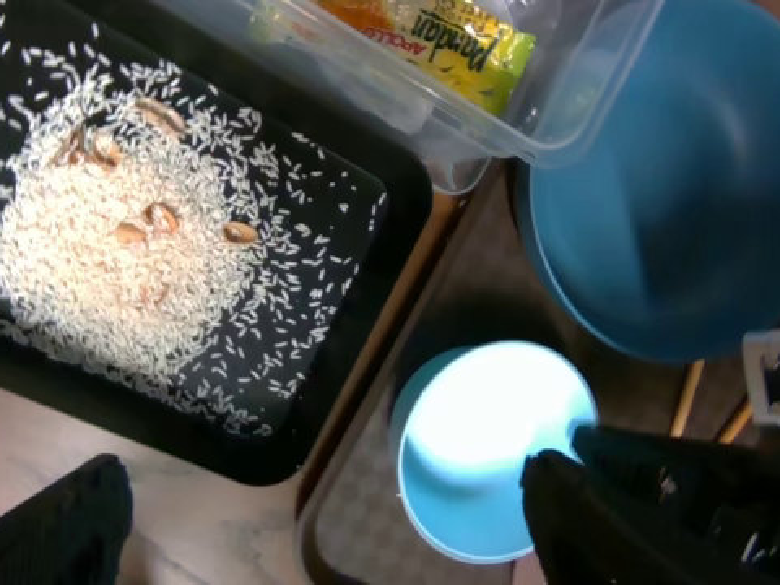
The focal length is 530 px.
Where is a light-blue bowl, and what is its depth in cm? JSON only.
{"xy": [493, 405], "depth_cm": 32.5}
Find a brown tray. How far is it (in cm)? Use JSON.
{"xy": [486, 303], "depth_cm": 32.4}
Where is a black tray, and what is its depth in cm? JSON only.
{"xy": [251, 460], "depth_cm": 29.5}
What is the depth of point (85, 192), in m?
0.272
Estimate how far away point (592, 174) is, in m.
0.327
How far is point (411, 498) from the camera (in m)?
0.294
